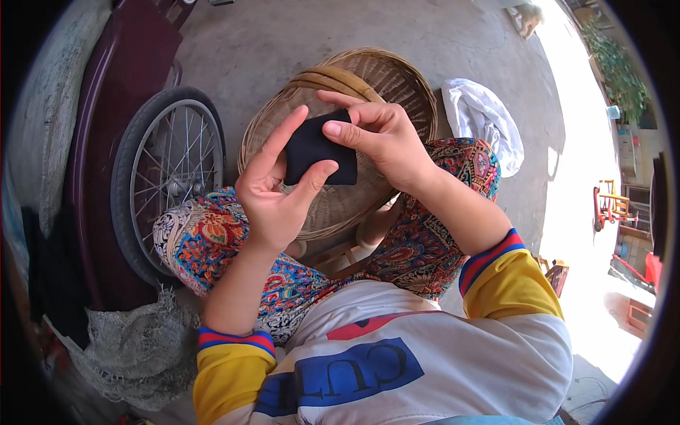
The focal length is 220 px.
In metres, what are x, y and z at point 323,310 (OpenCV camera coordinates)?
(-0.023, 0.181, 0.352)

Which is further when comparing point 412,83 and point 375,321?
point 412,83

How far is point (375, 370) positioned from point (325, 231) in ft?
1.053

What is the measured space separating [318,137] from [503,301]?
27.2cm

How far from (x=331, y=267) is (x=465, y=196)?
57.1cm

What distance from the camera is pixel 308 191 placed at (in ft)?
0.595

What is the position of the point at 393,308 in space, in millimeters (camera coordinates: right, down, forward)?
(93, 163, 317)

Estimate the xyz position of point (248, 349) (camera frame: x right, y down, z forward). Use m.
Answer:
(-0.113, 0.183, 0.220)

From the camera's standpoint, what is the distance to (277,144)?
0.152 meters

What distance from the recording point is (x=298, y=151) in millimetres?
170

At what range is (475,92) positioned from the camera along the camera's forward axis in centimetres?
57.3

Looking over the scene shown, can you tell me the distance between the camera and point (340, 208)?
2.002 ft

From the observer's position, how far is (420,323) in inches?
9.16

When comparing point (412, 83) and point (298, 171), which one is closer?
point (298, 171)

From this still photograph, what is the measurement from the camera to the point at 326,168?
178 millimetres

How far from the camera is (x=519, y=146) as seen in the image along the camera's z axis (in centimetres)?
64.0

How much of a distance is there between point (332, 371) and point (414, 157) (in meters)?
0.244

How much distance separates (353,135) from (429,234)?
0.237m

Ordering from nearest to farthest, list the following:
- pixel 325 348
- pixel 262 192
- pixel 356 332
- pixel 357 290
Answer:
pixel 262 192, pixel 325 348, pixel 356 332, pixel 357 290

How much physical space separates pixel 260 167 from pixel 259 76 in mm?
671

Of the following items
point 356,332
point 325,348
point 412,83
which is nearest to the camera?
point 325,348

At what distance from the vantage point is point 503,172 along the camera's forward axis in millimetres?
649

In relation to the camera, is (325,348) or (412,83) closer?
(325,348)
